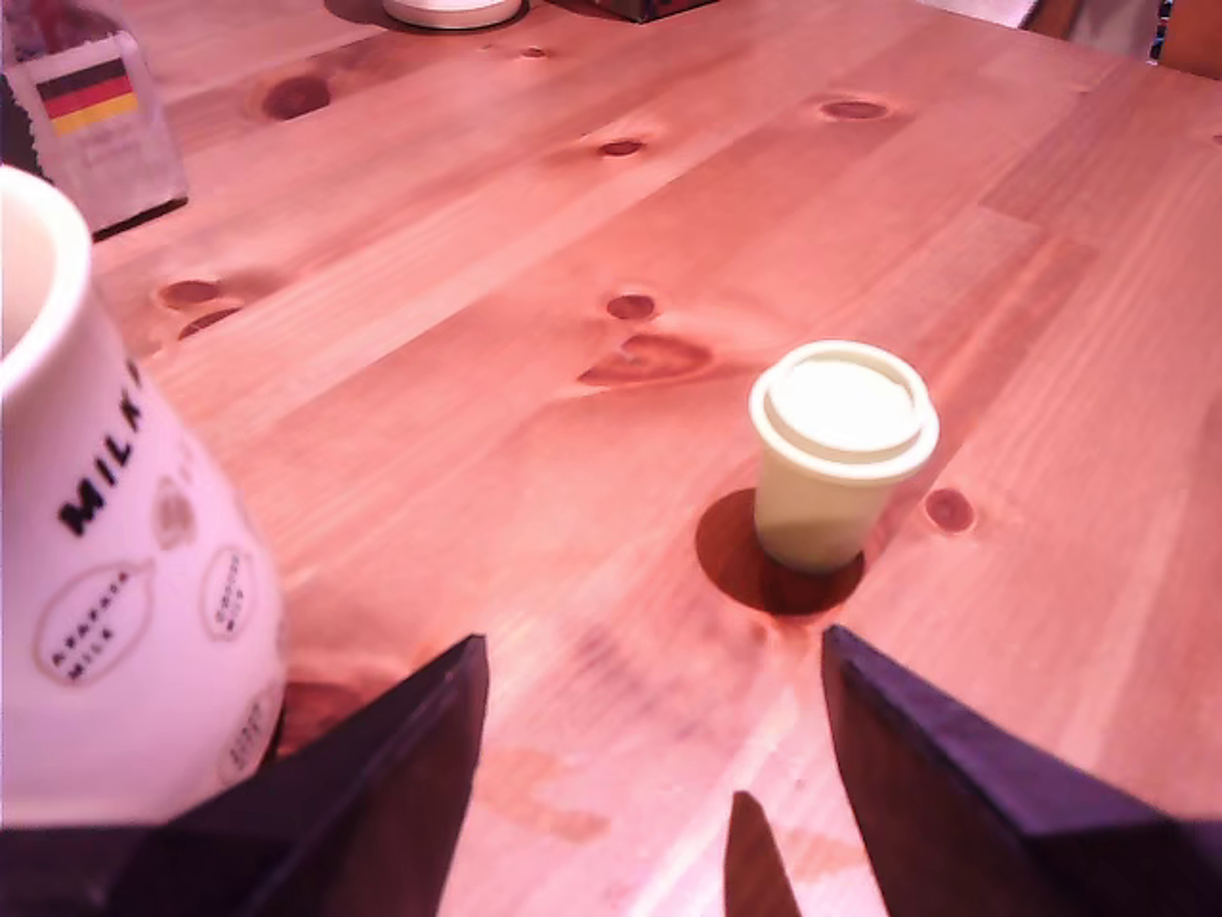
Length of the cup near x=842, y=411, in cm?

4.7

